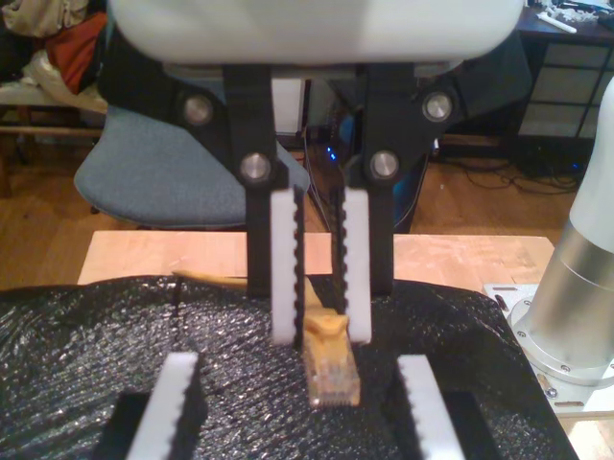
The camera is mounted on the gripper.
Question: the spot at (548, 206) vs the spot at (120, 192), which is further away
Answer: the spot at (548, 206)

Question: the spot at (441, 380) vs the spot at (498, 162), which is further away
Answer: the spot at (498, 162)

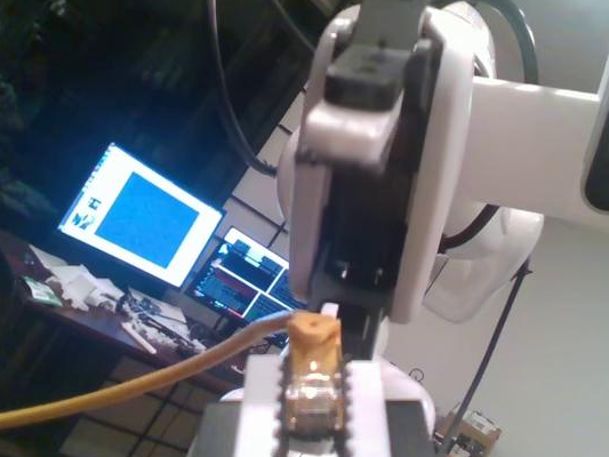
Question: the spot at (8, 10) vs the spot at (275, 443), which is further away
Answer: the spot at (8, 10)

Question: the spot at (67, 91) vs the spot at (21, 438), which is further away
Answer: the spot at (67, 91)

